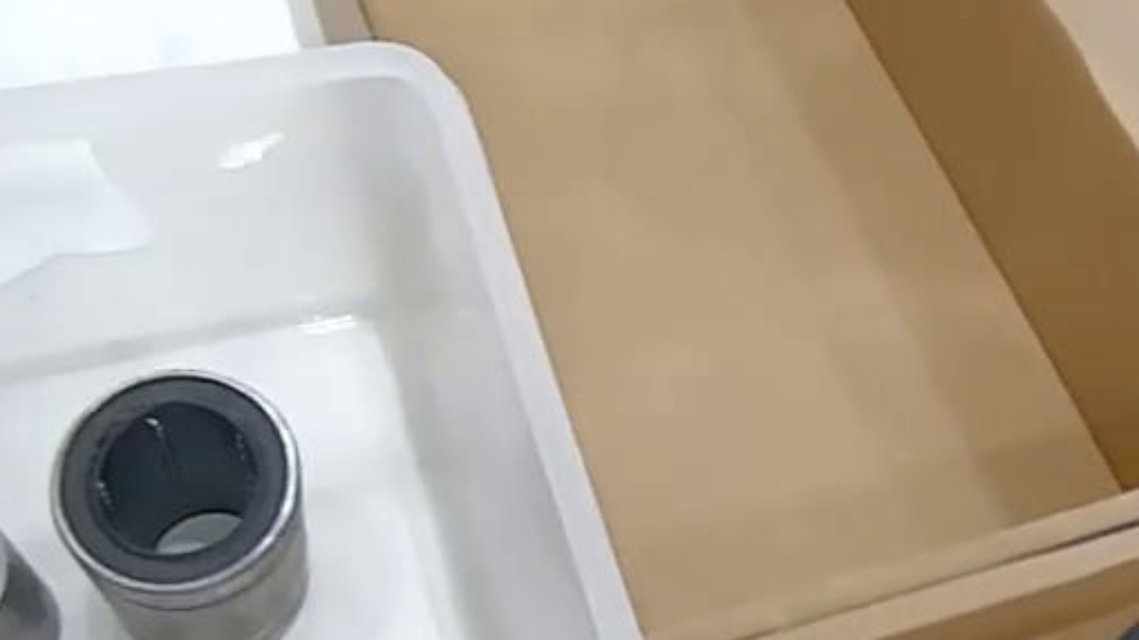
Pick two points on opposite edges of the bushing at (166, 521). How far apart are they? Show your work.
Real size: about 4.9 cm
Opposite edges: (61, 530), (302, 511)
Apparent size = sqrt((302 - 61)^2 + (530 - 511)^2) = 242 px
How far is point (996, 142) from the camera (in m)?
0.357
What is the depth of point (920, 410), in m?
0.337
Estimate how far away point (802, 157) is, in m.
0.374
